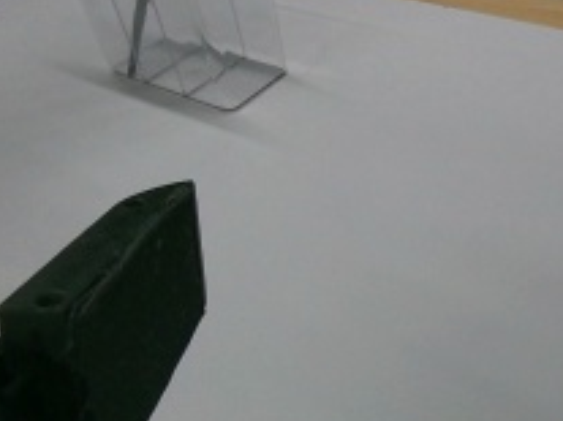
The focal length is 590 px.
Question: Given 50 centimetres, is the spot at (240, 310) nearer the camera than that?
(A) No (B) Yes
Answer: B

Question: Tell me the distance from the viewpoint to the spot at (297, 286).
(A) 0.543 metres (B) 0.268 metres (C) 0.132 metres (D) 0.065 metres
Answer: B

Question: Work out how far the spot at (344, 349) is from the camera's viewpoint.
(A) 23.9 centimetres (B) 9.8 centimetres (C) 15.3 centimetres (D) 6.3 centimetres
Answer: A

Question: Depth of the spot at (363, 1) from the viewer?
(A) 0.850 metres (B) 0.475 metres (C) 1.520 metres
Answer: B

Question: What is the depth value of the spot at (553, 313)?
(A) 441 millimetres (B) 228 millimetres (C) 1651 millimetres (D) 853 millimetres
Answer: B

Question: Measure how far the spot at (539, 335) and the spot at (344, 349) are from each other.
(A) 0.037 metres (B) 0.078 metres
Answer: B

